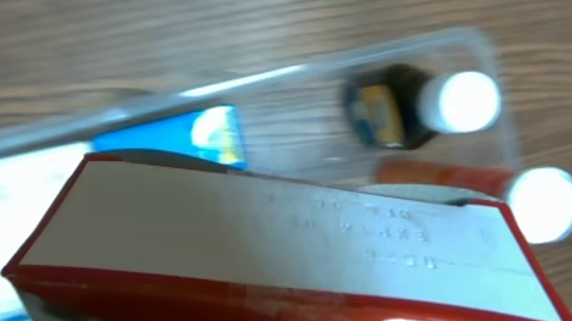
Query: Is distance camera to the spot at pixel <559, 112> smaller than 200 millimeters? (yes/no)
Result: no
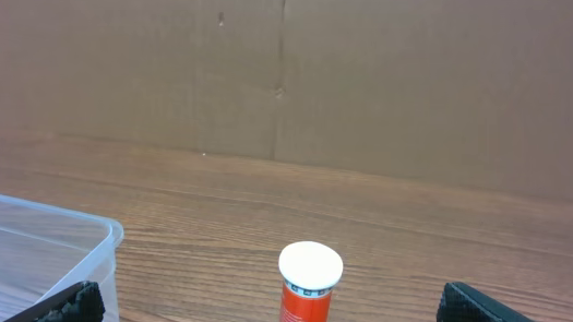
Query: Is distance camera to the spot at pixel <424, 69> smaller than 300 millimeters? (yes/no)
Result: no
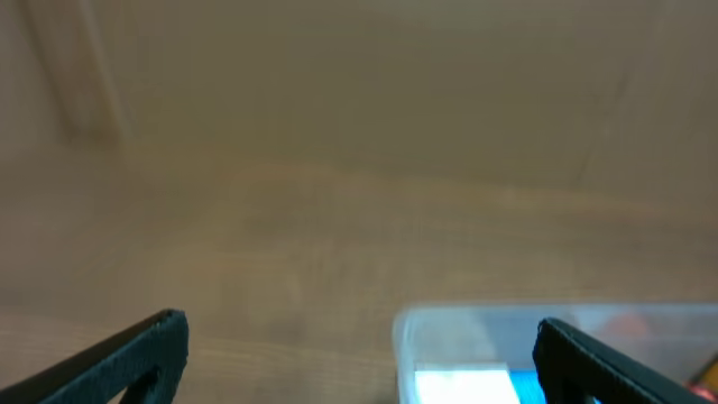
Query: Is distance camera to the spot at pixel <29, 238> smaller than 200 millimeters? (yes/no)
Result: no
